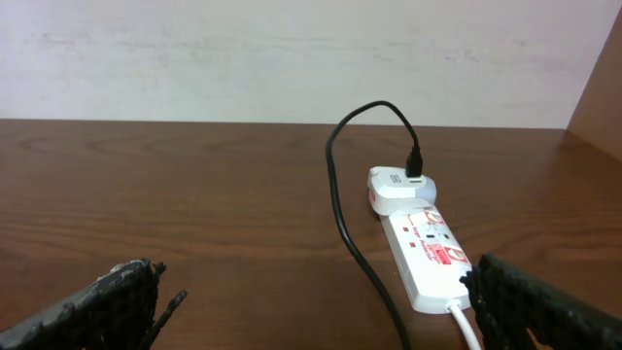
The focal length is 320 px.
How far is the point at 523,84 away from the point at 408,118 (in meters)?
0.219

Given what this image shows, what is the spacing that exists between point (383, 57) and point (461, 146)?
0.671 feet

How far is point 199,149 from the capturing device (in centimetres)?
50.9

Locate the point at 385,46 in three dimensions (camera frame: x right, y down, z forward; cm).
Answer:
(13.5, -22.1, 54.8)

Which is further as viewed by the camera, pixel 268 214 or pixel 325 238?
pixel 268 214

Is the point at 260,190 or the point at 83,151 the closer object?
the point at 260,190

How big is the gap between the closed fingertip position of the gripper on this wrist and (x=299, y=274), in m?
0.213

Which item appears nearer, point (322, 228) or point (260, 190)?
point (322, 228)

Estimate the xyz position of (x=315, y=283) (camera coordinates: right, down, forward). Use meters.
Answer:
(0.007, 0.101, 0.290)

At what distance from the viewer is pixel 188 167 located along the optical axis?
1.503 feet

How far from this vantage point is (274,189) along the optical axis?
1.370 ft

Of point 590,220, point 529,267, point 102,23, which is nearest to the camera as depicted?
point 529,267

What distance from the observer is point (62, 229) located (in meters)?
0.345

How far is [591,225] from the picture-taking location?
367 millimetres

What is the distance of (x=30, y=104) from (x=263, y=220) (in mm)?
547

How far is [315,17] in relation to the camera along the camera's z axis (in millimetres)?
520

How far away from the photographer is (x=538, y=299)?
67 millimetres

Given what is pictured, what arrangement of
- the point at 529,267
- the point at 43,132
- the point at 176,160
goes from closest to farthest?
the point at 529,267 → the point at 176,160 → the point at 43,132

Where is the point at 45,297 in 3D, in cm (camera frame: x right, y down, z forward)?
(-23.0, 10.8, 27.3)

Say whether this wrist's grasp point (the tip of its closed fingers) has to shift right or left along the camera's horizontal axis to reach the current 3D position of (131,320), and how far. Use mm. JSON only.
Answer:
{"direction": "left", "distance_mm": 47}

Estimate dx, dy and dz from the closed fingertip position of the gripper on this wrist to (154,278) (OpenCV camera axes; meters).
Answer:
(-0.047, -0.003, 0.001)

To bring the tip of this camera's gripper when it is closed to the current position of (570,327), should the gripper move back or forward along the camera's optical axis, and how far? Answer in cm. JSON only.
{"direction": "back", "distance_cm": 3.6}

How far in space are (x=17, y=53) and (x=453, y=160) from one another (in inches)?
29.47

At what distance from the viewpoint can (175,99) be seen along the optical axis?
1.927 feet

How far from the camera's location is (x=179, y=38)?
53.1 centimetres

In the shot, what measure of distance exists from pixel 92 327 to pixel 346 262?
263 mm

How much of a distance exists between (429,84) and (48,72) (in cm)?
68.7
